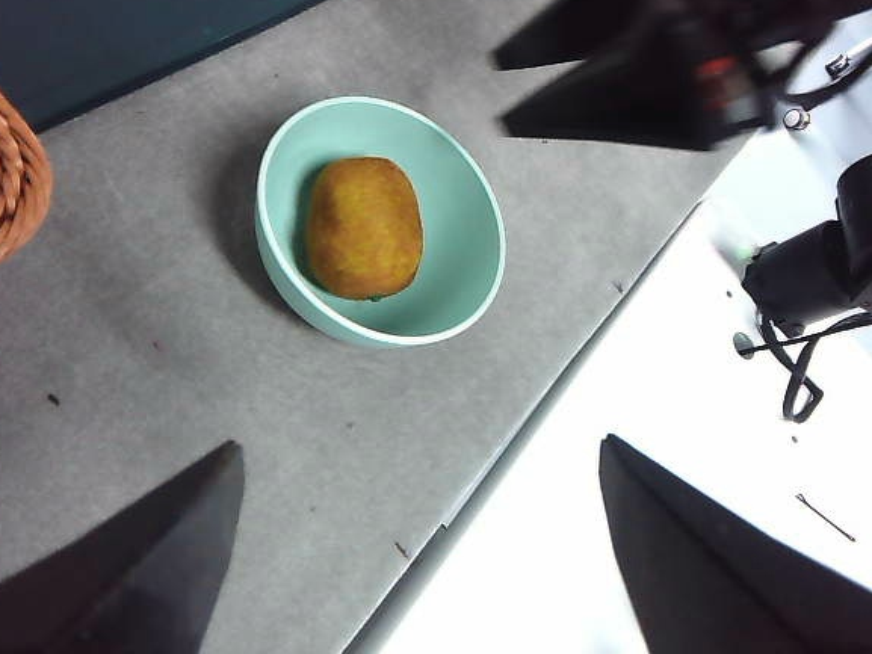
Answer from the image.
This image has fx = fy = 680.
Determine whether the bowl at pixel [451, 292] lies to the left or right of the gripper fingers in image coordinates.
right
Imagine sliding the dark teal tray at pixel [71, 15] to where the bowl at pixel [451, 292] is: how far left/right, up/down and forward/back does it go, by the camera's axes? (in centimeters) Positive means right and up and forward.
[17.6, -12.8, 1.4]
